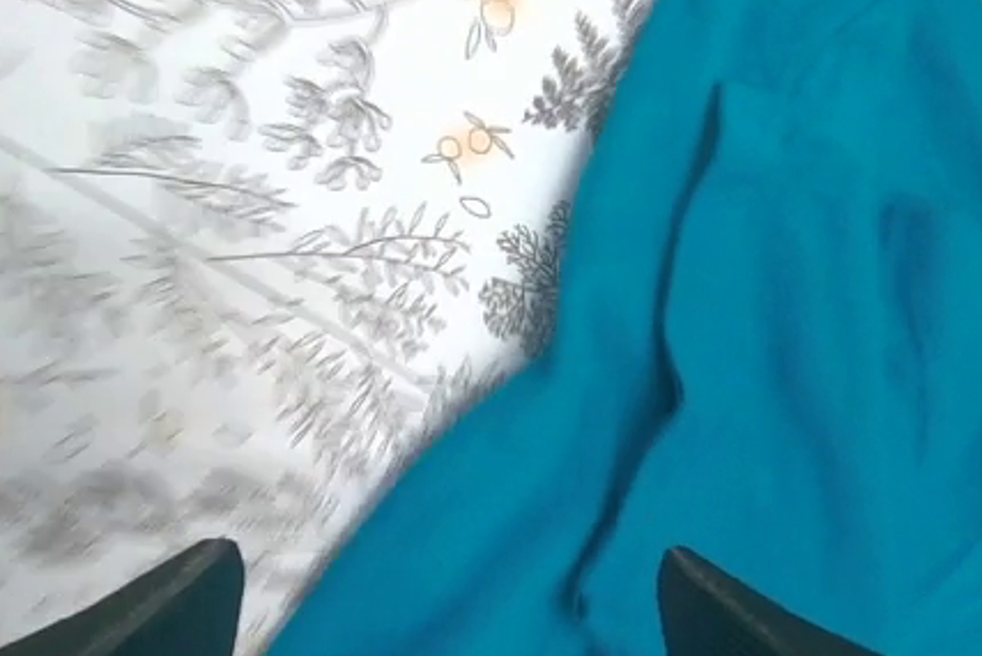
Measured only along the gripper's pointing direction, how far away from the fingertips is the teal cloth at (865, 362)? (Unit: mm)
Around 119 millimetres
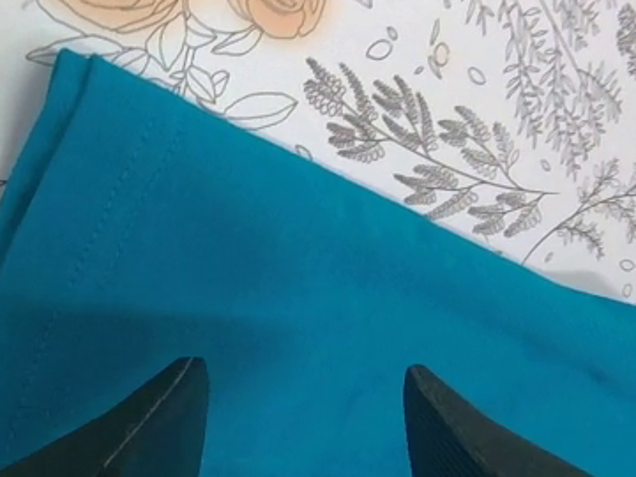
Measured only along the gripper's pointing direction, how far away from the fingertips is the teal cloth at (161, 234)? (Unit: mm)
Around 25 millimetres
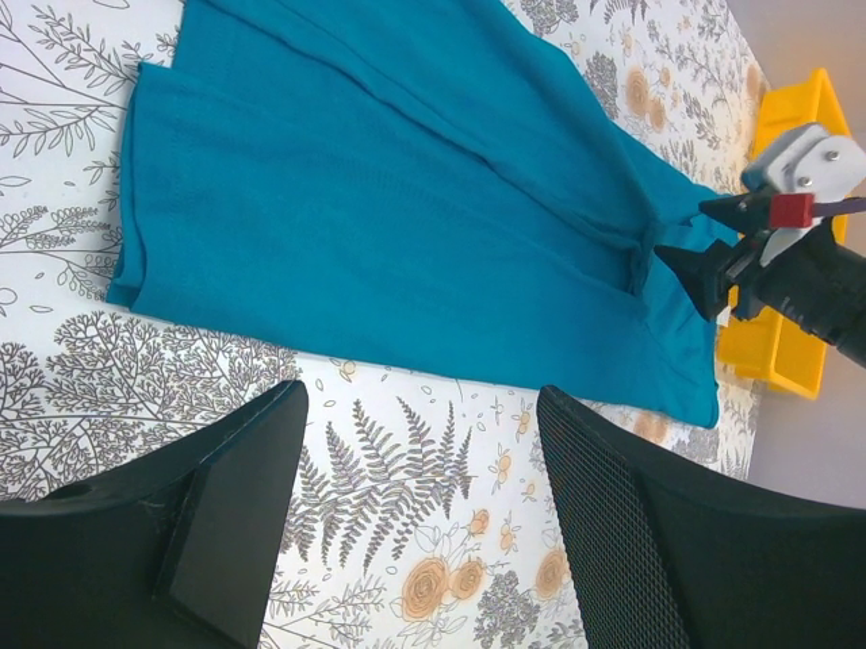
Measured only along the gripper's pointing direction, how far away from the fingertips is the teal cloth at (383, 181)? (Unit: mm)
Around 156 millimetres
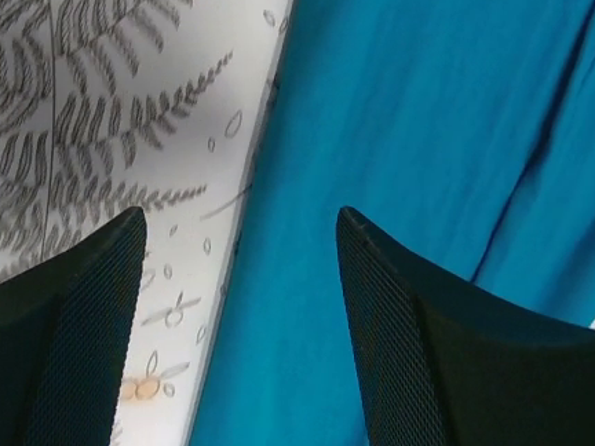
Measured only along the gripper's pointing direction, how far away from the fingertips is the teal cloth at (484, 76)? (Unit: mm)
Around 69 millimetres
